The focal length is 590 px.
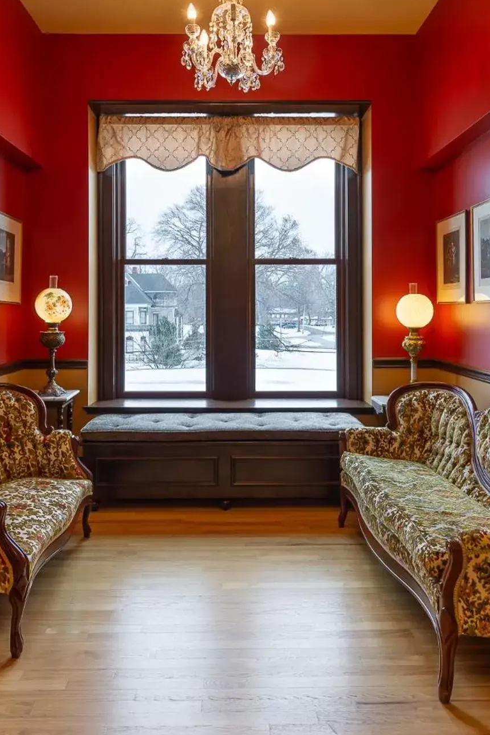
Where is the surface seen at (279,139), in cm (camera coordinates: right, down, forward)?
(30, -201, 497)

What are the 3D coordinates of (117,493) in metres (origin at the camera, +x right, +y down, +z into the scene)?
(-0.96, 0.92, 4.47)

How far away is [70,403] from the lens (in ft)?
15.1

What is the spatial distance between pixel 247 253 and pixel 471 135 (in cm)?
210

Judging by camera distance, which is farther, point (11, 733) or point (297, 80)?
point (297, 80)

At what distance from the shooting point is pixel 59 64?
4630 millimetres

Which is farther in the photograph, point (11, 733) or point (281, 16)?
point (281, 16)

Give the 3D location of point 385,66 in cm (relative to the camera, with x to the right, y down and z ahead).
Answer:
(118, -254, 473)

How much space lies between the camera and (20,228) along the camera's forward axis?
15.2 ft

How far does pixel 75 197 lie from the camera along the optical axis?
4756 mm

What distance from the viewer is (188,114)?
193 inches

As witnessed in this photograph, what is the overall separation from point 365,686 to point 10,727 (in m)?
1.34

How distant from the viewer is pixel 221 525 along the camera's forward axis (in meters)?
4.17

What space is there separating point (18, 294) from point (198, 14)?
8.61 feet

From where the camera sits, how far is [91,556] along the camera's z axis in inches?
144

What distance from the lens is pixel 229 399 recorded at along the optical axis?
535cm

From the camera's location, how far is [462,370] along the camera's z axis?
4.38m

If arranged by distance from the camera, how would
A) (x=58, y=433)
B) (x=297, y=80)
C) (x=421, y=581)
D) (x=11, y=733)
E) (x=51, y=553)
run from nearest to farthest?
(x=11, y=733), (x=421, y=581), (x=51, y=553), (x=58, y=433), (x=297, y=80)

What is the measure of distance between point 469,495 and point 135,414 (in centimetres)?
262

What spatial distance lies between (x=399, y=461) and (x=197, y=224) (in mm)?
2718

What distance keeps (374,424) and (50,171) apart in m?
3.43

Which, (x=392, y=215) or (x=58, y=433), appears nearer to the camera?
(x=58, y=433)

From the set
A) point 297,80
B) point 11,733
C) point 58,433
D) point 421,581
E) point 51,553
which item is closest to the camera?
point 11,733
